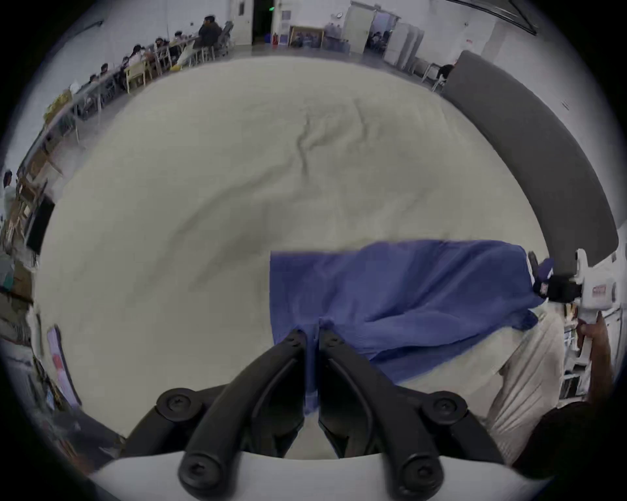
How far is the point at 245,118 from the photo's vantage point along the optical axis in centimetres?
30.5

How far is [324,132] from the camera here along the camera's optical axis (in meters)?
0.310

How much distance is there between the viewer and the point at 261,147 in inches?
10.67

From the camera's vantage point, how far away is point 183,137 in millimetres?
268

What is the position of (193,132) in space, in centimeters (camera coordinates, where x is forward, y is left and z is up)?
(27.6, 24.6, 24.4)

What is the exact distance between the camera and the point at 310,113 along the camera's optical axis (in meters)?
0.335

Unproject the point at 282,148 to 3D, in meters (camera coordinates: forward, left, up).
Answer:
(0.275, 0.051, 0.170)

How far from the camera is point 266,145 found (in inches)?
10.78

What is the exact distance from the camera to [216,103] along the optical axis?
32.9cm

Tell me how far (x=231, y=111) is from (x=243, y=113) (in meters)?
0.039

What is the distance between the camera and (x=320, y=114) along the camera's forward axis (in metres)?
0.337

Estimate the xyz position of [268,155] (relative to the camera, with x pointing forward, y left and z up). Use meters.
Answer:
(0.265, 0.071, 0.154)

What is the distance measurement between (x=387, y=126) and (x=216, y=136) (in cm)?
38.7

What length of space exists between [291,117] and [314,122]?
5.1cm

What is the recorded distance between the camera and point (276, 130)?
0.294m

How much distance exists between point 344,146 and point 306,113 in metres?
0.132
